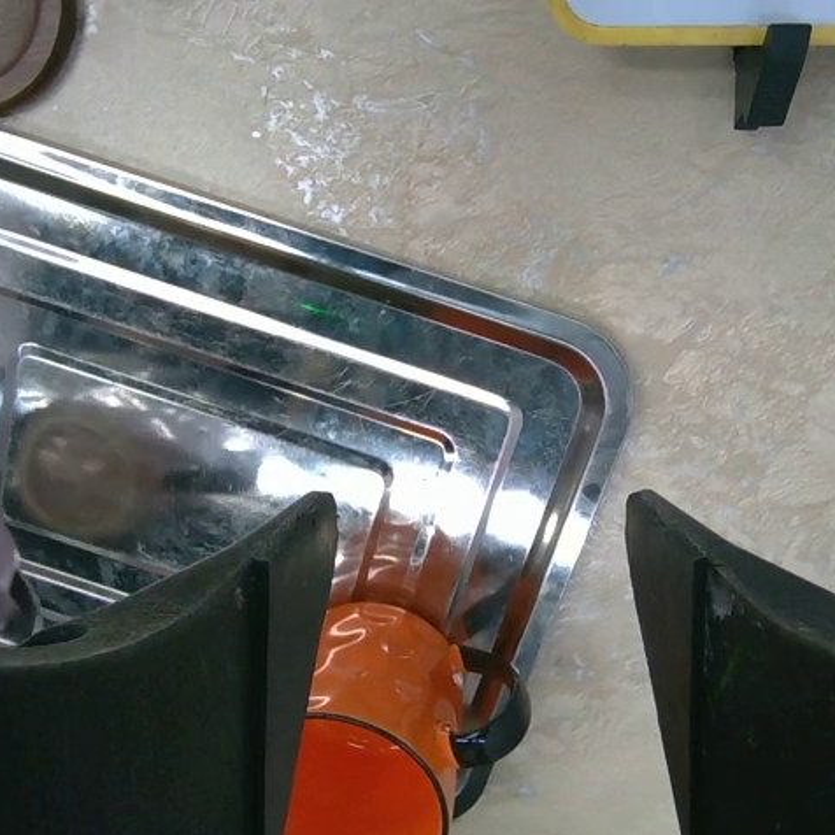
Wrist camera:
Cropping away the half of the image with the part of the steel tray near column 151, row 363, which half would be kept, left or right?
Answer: Right
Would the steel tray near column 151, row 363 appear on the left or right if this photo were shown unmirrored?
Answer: Left
